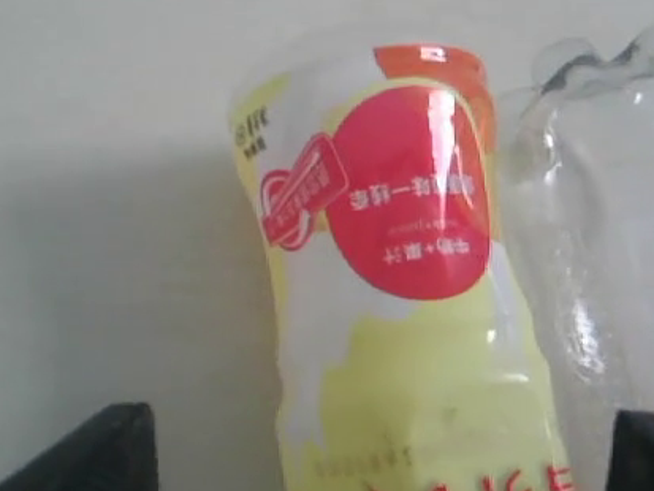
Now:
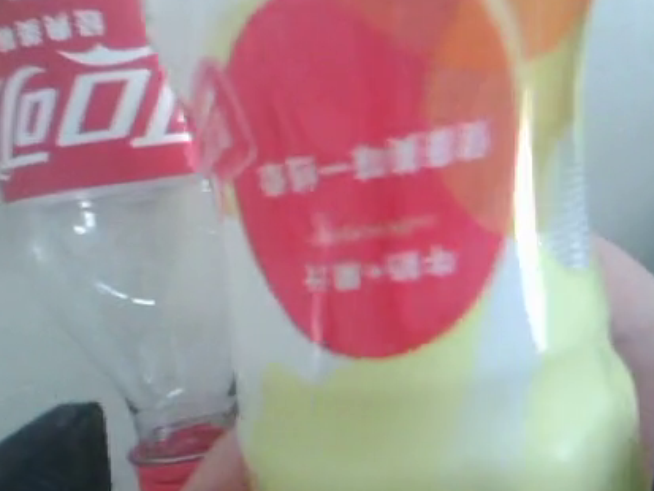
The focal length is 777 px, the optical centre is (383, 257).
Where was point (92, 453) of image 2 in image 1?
on the gripper
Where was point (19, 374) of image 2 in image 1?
out of view
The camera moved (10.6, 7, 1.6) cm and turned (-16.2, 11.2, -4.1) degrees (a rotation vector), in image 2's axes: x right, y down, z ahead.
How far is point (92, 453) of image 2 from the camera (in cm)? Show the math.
Same point in image 1: it moves with the camera, so can't triangulate
Estimated depth ≈ 10.5 cm
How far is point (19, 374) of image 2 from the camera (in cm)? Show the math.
Same point in image 1: out of view, so can't triangulate
Estimated depth ≈ 21.3 cm
